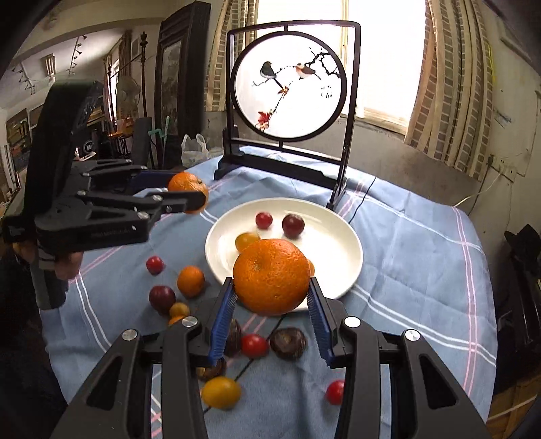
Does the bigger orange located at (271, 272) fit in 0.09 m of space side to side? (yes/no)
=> Yes
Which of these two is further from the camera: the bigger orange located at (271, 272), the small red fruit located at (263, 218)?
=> Of the bigger orange located at (271, 272) and the small red fruit located at (263, 218), the one farther from the camera is the small red fruit.
